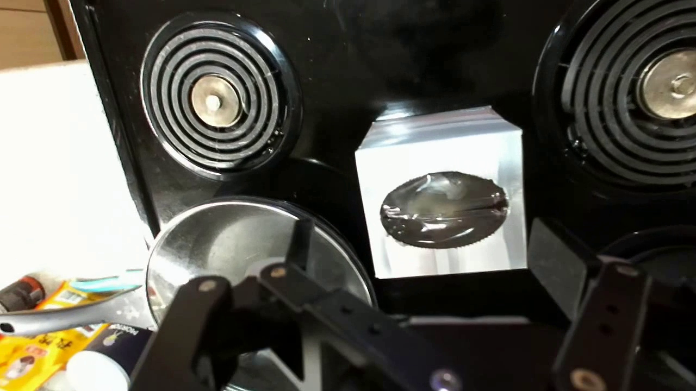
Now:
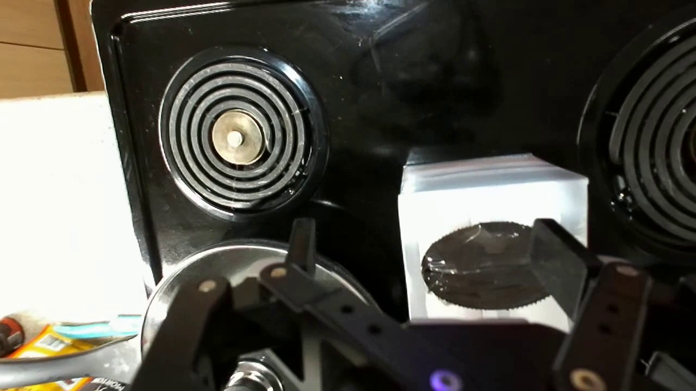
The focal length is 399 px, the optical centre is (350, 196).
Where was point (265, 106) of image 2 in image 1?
[239, 70]
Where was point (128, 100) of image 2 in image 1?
[110, 68]
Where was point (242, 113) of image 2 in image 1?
[218, 77]
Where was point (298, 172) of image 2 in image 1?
[276, 132]
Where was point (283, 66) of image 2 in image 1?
[252, 29]
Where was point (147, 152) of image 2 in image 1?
[133, 119]
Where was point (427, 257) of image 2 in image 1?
[384, 205]
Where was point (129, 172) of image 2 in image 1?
[119, 138]
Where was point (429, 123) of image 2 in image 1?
[395, 80]
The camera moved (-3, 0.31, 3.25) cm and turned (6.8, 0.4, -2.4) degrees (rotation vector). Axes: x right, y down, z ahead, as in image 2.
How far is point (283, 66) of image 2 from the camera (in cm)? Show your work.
In image 1: (252, 29)
Lens distortion: small
With the camera's turn undone = (252, 29) rotated by (-6.8, -0.4, 2.4) degrees = (259, 78)
Disparity in x = 259 − 283 = -24 px
Pixels from centre = 259 − 350 = -91 px
Depth = (focal length × move right − pixels from centre × move ahead) ÷ disparity = (399 × (-3) − (-91) × 3.25) ÷ (-24) = (-1197 − (-295.75)) ÷ (-24) = -901.25 ÷ (-24) = 37.6 cm
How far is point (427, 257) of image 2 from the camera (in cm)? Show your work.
In image 1: (384, 205)
Lens distortion: small
With the camera's turn undone = (384, 205) rotated by (-6.8, -0.4, 2.4) degrees = (380, 254)
Disparity in x = 380 − 427 = -47 px
Pixels from centre = 380 − 350 = 30 px
Depth = (focal length × move right − pixels from centre × move ahead) ÷ disparity = (399 × (-3) − 30 × 3.25) ÷ (-47) = (-1197 − 97.5) ÷ (-47) = -1294.5 ÷ (-47) = 27.5 cm
